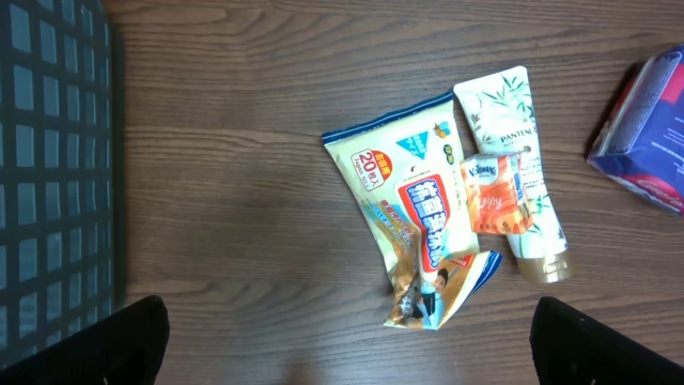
Suppose the right side of the image were blacked out. Would the white Pantene tube be hidden?

yes

Starting at the middle of the photo, does the path to the white Pantene tube head away from or towards the right border?

towards

If the snack pouch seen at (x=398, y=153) slid a bit leftward in the camera's view, would the room between it and the gripper become larger or smaller?

smaller

